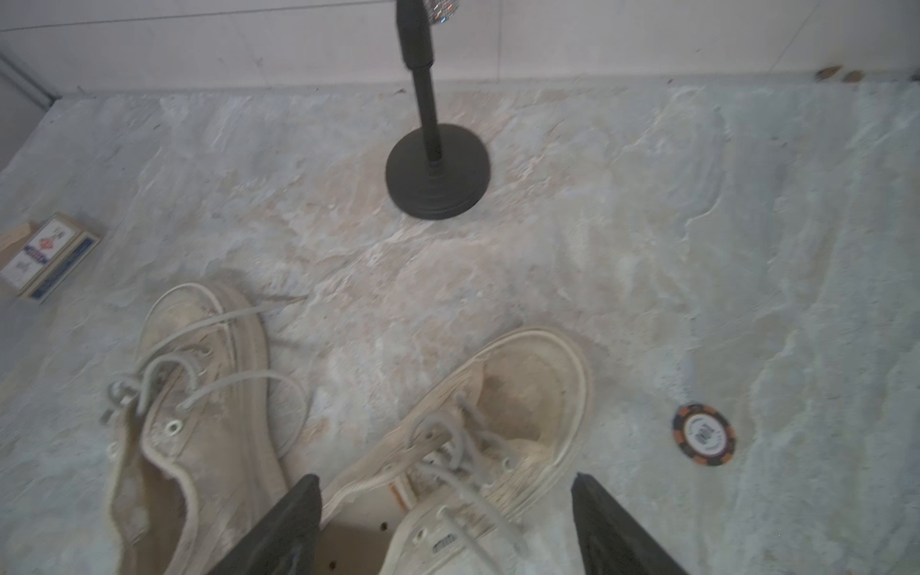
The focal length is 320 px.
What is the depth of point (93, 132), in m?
0.47
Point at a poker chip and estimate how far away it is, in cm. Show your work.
Location: (704, 434)
Edges: (686, 454), (721, 414)
Apparent size = √((721 − 686)² + (454 − 414)²) = 53 px
True size ≈ 4.0 cm
Depth = focal length × true size / apparent size = 320 × 4.0 / 53 = 24.2 cm
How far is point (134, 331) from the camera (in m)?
0.34
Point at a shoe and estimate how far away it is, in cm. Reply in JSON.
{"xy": [477, 452], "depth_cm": 20.3}
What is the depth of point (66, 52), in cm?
44.7
